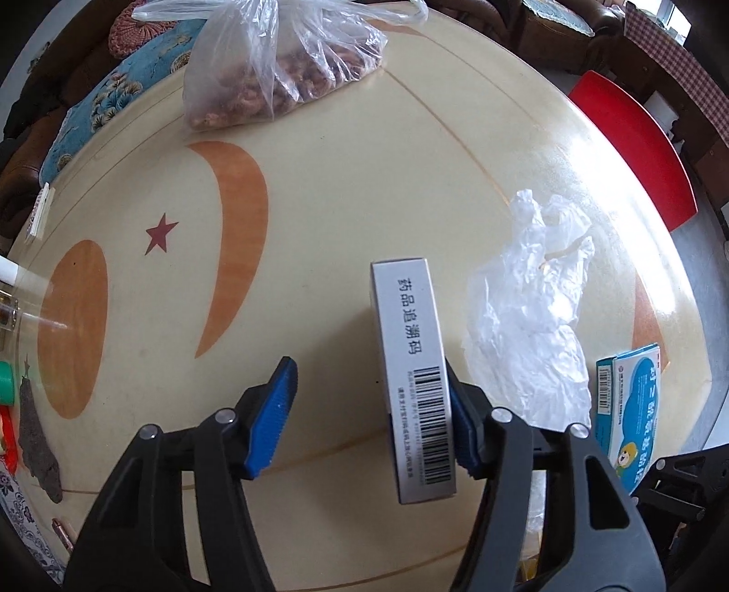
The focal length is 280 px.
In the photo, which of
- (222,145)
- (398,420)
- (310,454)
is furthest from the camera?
(222,145)

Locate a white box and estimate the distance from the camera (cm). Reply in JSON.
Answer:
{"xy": [413, 378], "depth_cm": 8.4}

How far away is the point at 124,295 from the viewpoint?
0.539 feet

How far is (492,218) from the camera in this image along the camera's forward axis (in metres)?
0.165

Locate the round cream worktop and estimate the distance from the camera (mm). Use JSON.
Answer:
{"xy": [346, 191], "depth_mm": 175}

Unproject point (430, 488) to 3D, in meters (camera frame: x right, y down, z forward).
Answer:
(0.021, 0.064, 0.074)

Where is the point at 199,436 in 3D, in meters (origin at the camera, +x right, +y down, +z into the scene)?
(-0.049, 0.042, 0.064)

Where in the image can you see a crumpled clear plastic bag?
(533, 328)

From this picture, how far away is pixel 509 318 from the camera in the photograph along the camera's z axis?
0.288ft

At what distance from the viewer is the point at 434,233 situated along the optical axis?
0.164 m

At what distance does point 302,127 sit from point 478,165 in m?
0.141

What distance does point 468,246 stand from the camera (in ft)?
0.526

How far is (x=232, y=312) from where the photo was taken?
156mm

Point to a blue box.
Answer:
(634, 405)

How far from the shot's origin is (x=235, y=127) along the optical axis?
0.667 feet

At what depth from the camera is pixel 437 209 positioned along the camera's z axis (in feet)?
0.551

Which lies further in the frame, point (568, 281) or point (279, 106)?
point (279, 106)

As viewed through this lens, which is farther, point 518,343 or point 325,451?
point 325,451

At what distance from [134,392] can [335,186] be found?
0.209 m

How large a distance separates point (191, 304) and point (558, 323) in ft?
0.658

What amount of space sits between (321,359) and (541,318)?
0.358 feet
